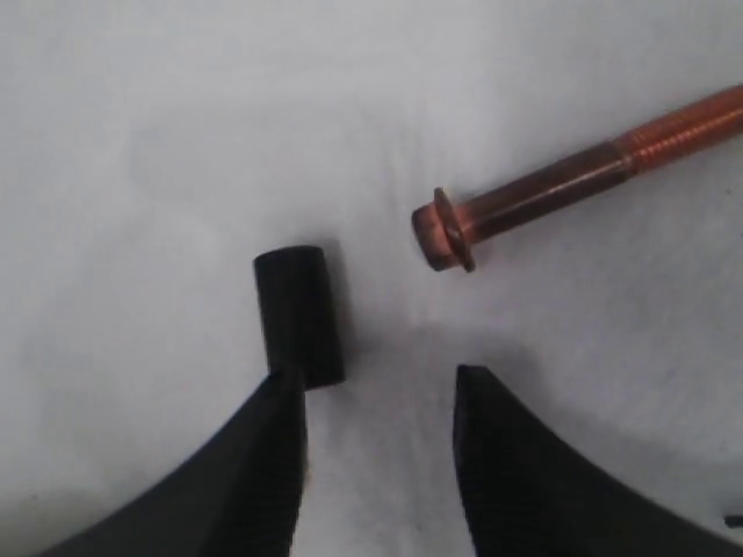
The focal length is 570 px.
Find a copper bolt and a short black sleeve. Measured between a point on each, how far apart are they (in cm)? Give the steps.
Copper bolt: pixel (557, 185), depth ~ 13.2 cm
Short black sleeve: pixel (301, 312), depth ~ 14.3 cm
Difference across the image ~ 6.8 cm
Depth difference = 14.3 - 13.2 = 1.1 cm
Distance = sqrt(difference across the image**2 + depth difference**2) = sqrt(6.8**2 + 1.1**2) = 6.9 cm
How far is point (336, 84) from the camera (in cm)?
16.3
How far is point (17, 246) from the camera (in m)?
0.19
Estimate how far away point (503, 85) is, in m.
0.15
